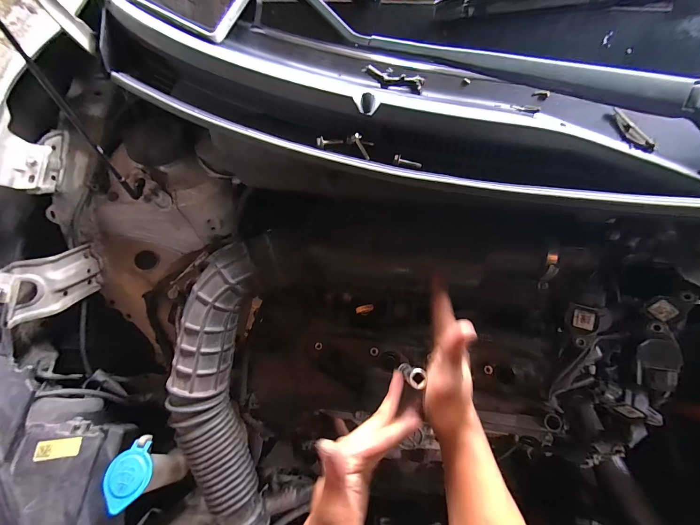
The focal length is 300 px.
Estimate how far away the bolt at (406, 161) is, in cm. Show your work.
Endpoints: (393, 159), (422, 164)
True size ≈ 3.0 cm
Size in pixels = √((422 − 393)² + (164 − 159)²) = 29 px
Depth = focal length × true size ÷ size in pixels = 300 × 3.0 ÷ 29 = 31.0 cm
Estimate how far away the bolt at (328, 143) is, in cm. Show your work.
Endpoints: (316, 142), (344, 142)
True size ≈ 3.0 cm
Size in pixels = 344 − 316 = 28 px
Depth = focal length × true size ÷ size in pixels = 300 × 3.0 ÷ 28 = 32.1 cm
